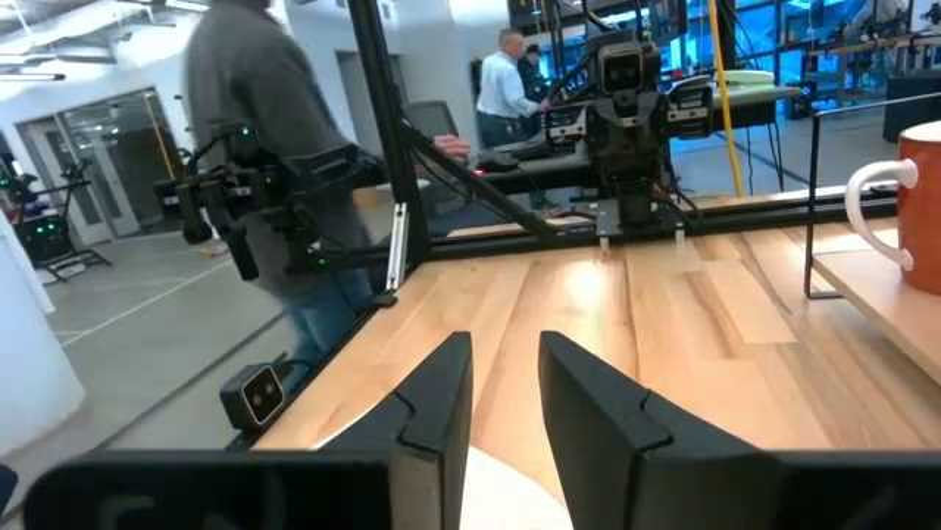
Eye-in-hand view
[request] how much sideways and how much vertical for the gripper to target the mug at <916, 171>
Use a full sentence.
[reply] Relative to where the gripper currently aims, the mug at <916, 171> lies 0.315 m right and 0.001 m up.
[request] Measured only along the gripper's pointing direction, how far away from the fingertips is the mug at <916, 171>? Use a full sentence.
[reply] In the pointing direction, the distance still to close between the jaws and the mug at <916, 171> is 0.253 m.
